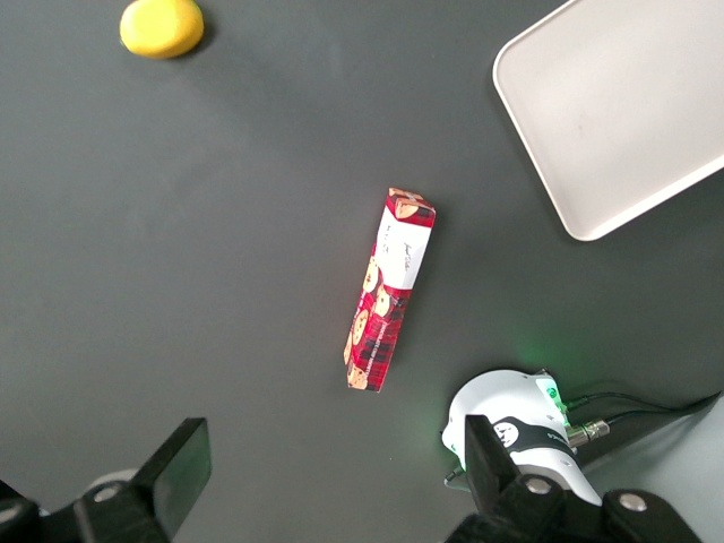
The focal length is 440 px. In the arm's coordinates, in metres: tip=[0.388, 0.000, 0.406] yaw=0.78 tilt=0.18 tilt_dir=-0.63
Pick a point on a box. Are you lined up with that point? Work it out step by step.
Box: at (390, 290)
Where the gripper would land: (343, 210)
Offset right in the picture ≈ 0.051 m
Offset up in the picture ≈ -0.075 m
Picture right, in the arm's axes = (cos(yaw), sin(yaw)) = (cos(0.78), sin(0.78)) = (0.711, 0.703)
Picture up, in the arm's axes = (-sin(yaw), cos(yaw)) = (-0.703, 0.711)
Move = offset right · picture right + offset up · picture up = 0.051 · (0.711, 0.703) + (-0.075) · (-0.703, 0.711) = (0.089, -0.017) m
New position = tip + move = (0.388, 0.000) + (0.089, -0.017) = (0.477, -0.017) m
Distance to move = √(0.089² + (-0.017)²) = 0.091 m
Lined up (within 0.02 m)? 0.091 ≥ 0.02, so no
